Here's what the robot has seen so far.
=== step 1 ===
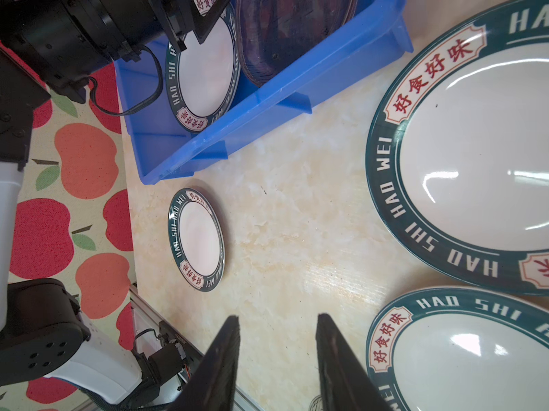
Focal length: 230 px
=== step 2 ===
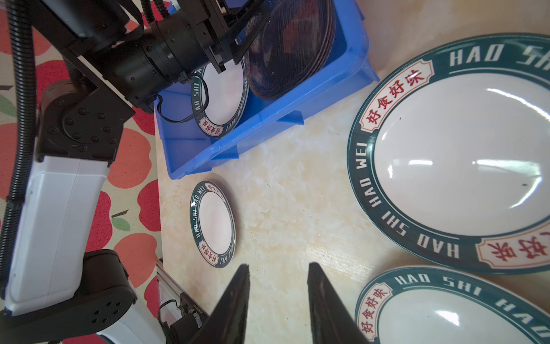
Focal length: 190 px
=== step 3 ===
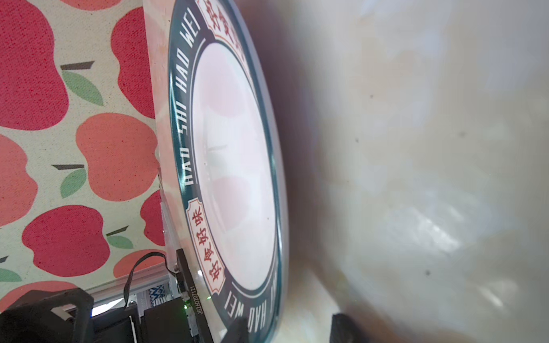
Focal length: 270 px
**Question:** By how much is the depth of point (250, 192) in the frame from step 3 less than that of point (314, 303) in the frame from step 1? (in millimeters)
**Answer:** 155 millimeters.

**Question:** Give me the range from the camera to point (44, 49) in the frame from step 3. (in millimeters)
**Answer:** Roughly 424 millimeters.

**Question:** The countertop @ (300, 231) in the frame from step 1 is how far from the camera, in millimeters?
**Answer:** Roughly 291 millimeters.

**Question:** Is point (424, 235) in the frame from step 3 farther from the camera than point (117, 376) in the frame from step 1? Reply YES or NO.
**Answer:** NO.

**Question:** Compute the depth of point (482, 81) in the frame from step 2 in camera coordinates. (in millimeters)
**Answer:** Roughly 157 millimeters.

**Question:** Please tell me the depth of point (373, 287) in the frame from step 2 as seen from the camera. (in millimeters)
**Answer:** Roughly 215 millimeters.

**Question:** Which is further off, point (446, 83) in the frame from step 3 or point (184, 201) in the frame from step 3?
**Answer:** Point (184, 201) in the frame from step 3.

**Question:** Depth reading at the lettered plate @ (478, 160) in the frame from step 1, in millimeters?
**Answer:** Roughly 170 millimeters.

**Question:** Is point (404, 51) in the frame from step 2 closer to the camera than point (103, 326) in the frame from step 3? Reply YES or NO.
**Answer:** YES.

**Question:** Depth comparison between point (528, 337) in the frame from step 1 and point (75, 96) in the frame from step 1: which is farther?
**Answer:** Point (75, 96) in the frame from step 1.

